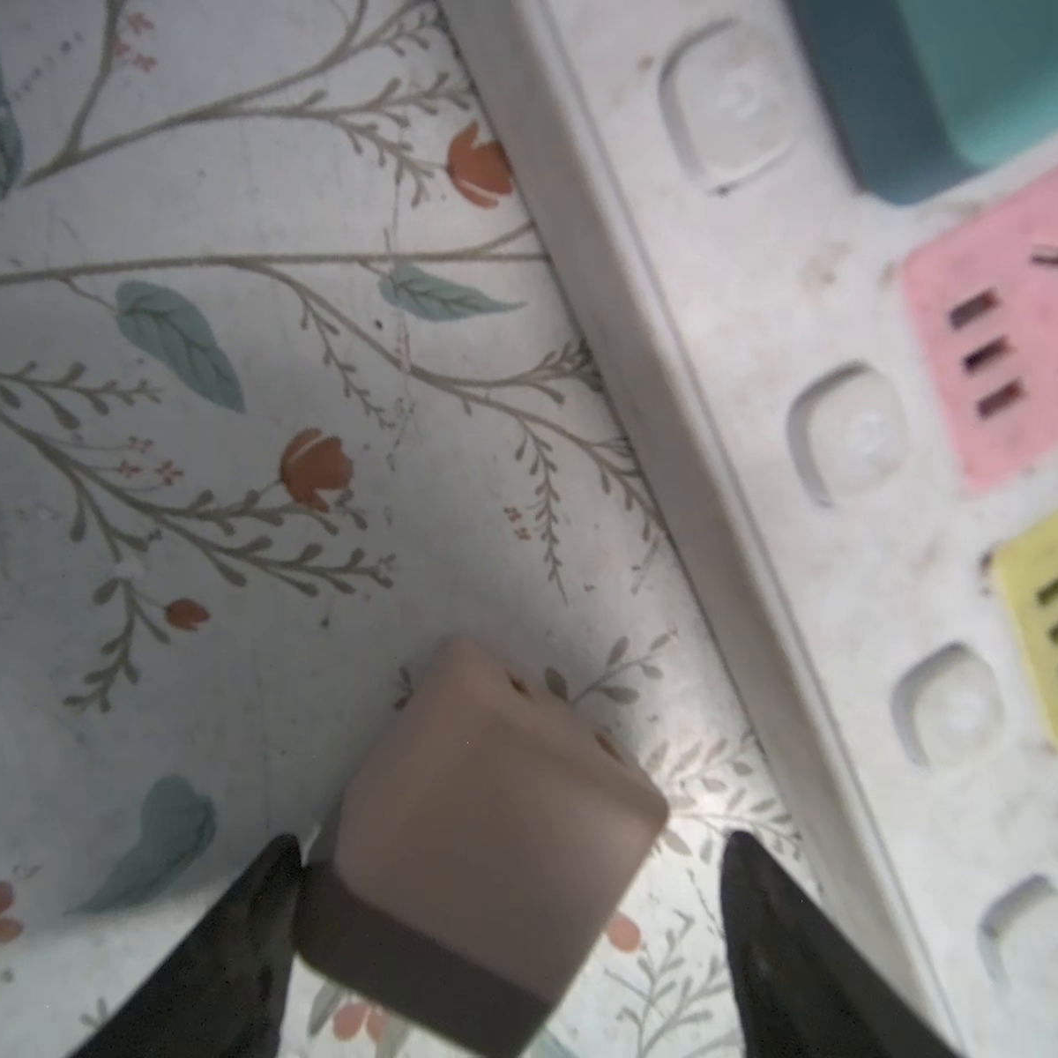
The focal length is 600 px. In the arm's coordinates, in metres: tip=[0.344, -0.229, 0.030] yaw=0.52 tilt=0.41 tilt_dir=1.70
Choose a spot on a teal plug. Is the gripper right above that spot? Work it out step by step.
Teal plug: pixel (953, 82)
Spot straight below the gripper: (506, 873)
Error right in the image: about 0.038 m
Error up in the image: about 0.095 m
Image right, in the arm's axes = (cos(yaw), sin(yaw)) = (cos(0.52), sin(0.52)) = (0.868, 0.497)
Image up, in the arm's axes = (-sin(yaw), cos(yaw)) = (-0.497, 0.868)
Move = error right * image right + error up * image up = 0.038 * (0.868, 0.497) + 0.095 * (-0.497, 0.868) = (-0.014, 0.101) m
Target = tip + move = (0.344, -0.229) + (-0.014, 0.101) = (0.330, -0.128) m
Distance to move = sqrt((-0.014)^2 + 0.101^2) = 0.102 m
Lined up (within 0.02 m)? 0.102 >= 0.02, so no
